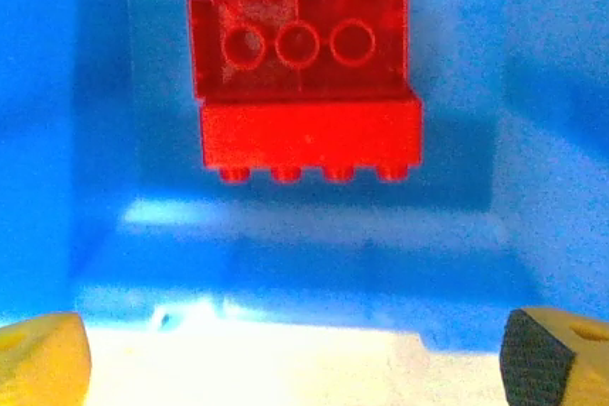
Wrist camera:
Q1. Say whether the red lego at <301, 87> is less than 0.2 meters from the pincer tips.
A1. Yes.

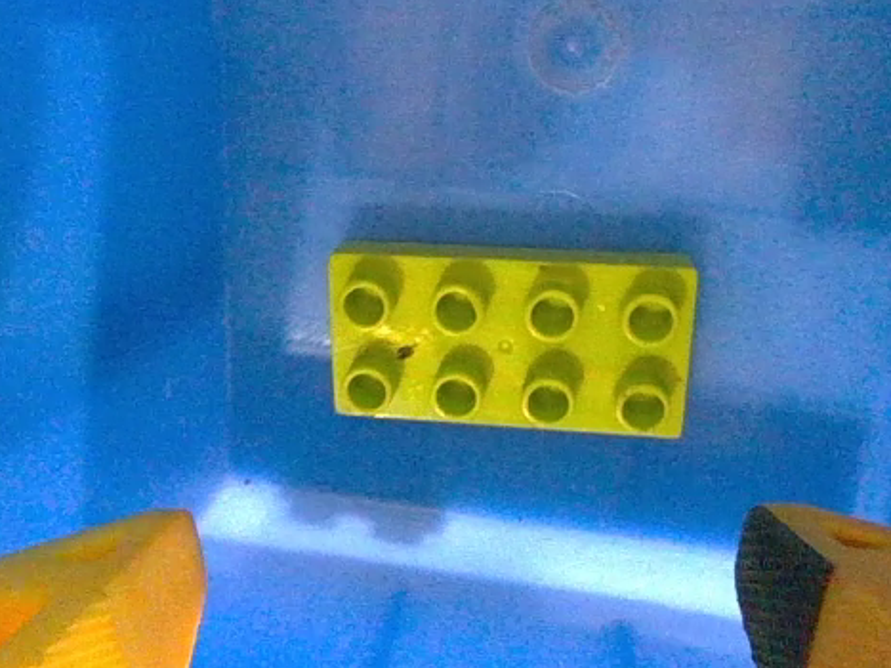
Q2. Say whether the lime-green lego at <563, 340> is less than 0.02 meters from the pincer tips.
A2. No.

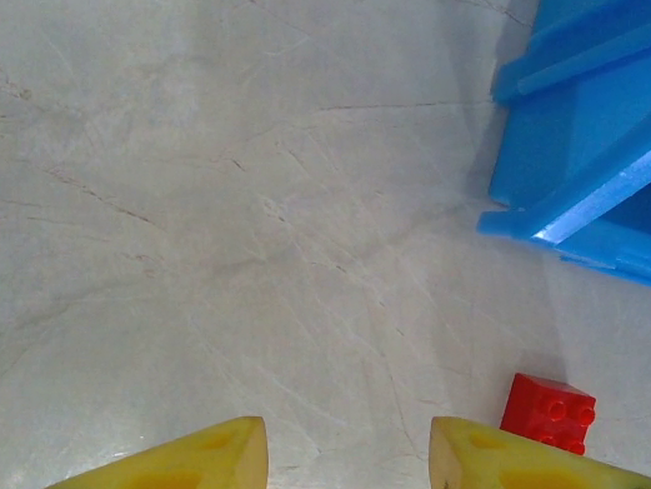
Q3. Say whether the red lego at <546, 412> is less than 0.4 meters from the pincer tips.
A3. Yes.

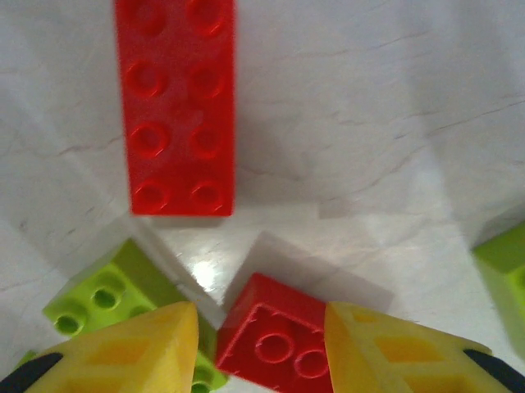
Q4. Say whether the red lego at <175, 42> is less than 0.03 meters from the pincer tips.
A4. No.

